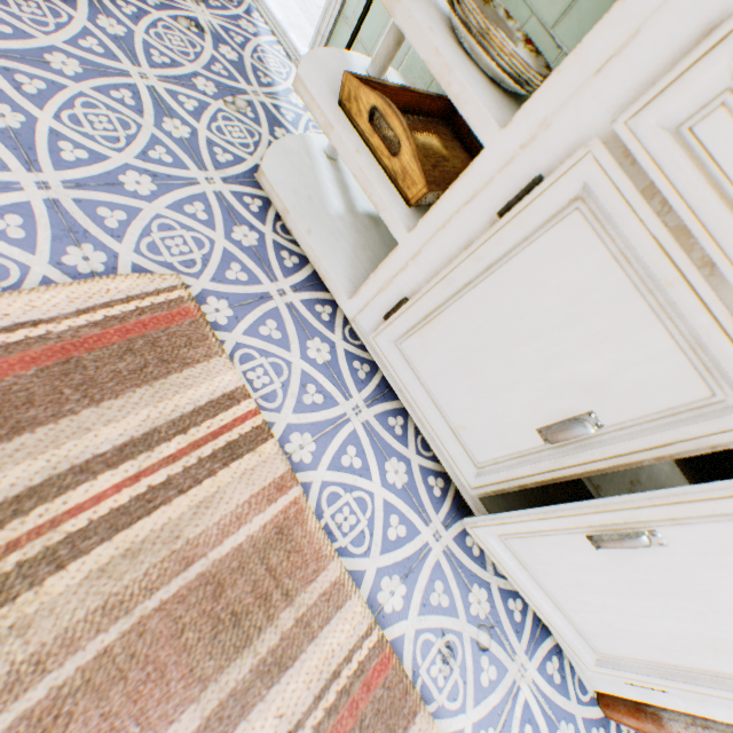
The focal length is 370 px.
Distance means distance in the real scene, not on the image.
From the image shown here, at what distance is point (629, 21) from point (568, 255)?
1.12 ft

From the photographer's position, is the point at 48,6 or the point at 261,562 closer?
the point at 261,562

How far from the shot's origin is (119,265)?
92 cm

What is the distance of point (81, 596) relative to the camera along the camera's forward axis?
62cm

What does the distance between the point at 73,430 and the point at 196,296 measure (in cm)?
44

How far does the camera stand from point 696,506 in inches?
24.6

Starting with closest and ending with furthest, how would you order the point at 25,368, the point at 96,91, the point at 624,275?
1. the point at 624,275
2. the point at 25,368
3. the point at 96,91

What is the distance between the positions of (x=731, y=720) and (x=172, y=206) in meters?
1.91

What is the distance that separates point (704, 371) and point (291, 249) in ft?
3.72

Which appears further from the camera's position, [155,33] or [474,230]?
[155,33]

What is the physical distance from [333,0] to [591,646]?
2.49 meters

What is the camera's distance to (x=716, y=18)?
49 cm

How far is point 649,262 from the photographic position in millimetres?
615

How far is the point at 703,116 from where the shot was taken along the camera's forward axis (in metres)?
0.53

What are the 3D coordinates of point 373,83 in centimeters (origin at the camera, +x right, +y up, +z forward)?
(2, 78, 101)

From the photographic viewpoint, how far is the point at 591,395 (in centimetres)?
77

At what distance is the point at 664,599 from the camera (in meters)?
0.78

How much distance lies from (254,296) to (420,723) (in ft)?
3.78

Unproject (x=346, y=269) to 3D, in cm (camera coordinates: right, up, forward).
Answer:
(-7, 32, 120)

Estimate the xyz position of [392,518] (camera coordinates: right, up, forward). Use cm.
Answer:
(7, -43, 104)

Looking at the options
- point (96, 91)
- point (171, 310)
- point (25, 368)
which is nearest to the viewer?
point (25, 368)

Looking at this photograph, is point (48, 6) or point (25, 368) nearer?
point (25, 368)

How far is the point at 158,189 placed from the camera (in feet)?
3.54
